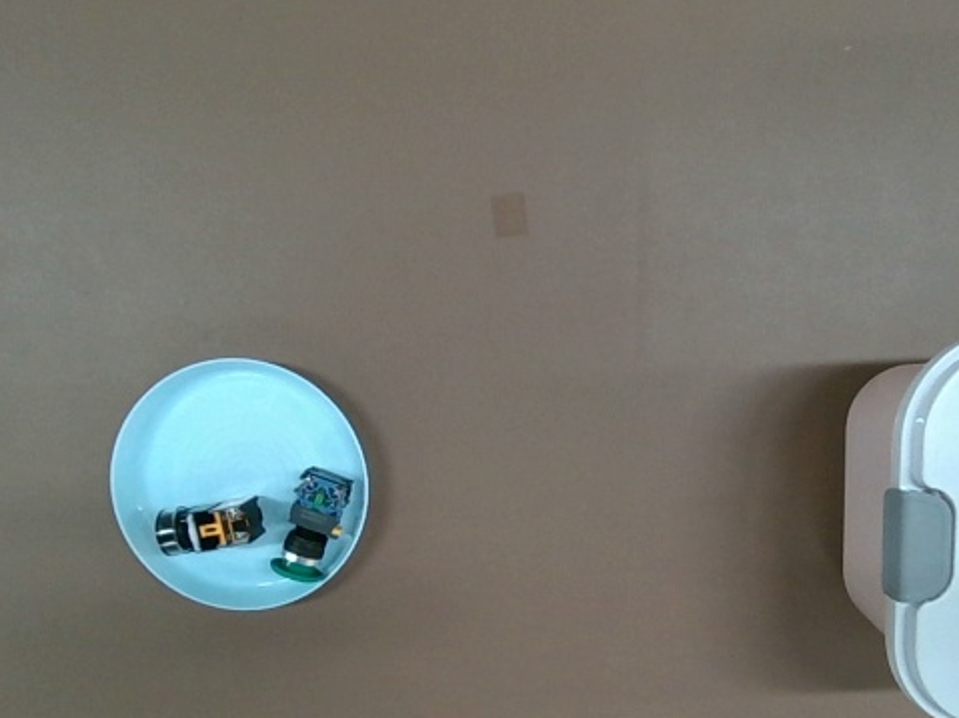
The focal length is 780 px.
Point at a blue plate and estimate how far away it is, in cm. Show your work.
Position in the image: (223, 431)
Opposite edges: (147, 392), (331, 576)
Apparent size = sqrt((331 - 147)^2 + (576 - 392)^2) = 260 px
Real size: about 18.5 cm
Depth = focal length * real size / apparent size = 780 * 18.5 / 260 = 55.5 cm
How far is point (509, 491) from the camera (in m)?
0.578
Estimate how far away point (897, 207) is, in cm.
55.3
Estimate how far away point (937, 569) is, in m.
0.427
